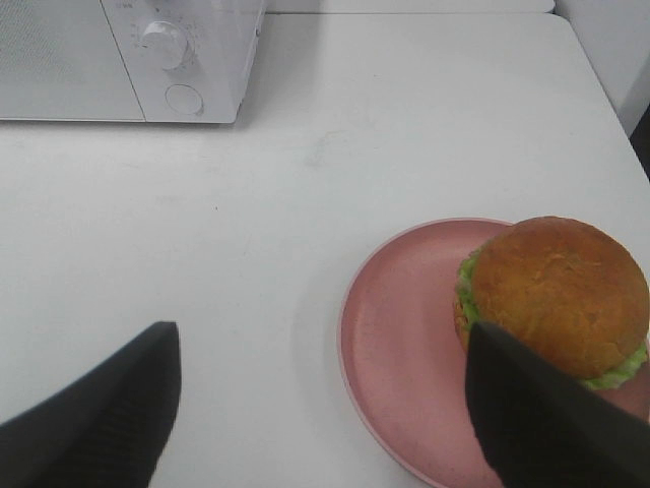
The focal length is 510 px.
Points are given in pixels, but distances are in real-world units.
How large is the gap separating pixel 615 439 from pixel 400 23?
660mm

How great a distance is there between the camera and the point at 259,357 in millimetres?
371

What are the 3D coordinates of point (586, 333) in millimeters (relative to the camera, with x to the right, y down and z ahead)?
(145, 61, 285)

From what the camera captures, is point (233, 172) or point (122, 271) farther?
point (233, 172)

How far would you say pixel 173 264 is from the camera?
1.397 ft

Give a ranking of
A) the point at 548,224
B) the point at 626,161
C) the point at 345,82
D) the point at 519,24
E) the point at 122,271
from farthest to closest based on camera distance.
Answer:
the point at 519,24 > the point at 345,82 > the point at 626,161 > the point at 122,271 > the point at 548,224

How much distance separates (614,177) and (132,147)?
1.548ft

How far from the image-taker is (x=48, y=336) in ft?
1.275

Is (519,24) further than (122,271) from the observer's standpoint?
Yes

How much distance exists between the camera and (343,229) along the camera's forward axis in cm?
44.4

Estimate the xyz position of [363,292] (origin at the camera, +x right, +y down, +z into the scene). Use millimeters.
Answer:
(29, 52, 383)

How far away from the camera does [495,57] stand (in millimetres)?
611

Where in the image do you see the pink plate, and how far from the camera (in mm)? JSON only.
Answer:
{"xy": [401, 337], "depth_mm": 369}

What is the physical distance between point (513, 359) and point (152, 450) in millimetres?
73

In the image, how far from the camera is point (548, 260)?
1.004ft

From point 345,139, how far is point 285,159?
66mm

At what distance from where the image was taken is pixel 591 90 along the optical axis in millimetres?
564

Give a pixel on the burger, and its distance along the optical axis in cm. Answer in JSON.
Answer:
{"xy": [558, 297], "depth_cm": 29.4}

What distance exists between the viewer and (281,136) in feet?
1.726
